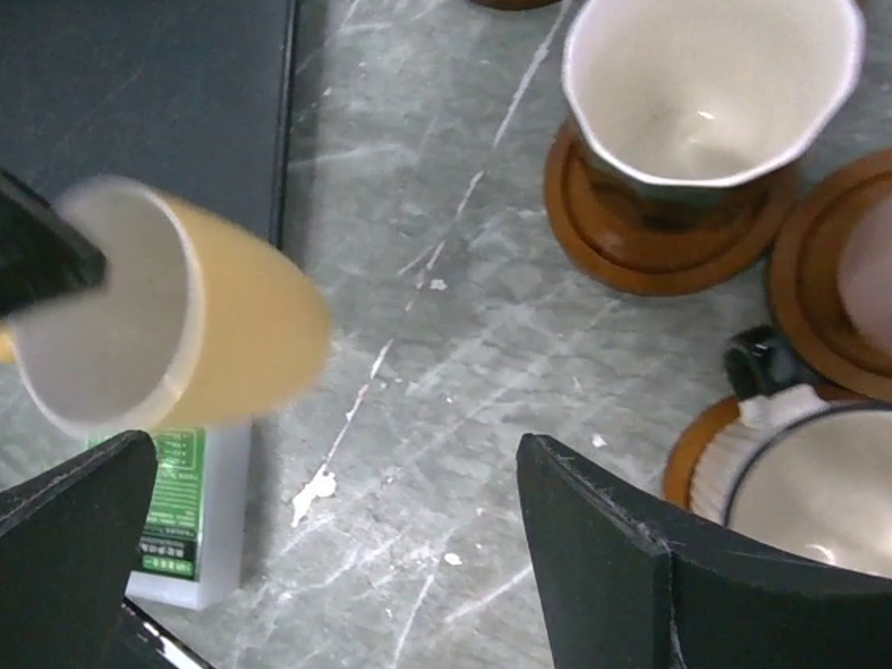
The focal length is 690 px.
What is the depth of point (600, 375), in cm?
33.3
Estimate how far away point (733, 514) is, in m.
0.22
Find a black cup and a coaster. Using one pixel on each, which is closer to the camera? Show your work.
Black cup: pixel (876, 494), depth ≈ 27.6 cm
Coaster: pixel (652, 230), depth ≈ 31.6 cm
Compare the depths: 27.6 < 31.6
Closer to the camera: black cup
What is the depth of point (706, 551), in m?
0.08
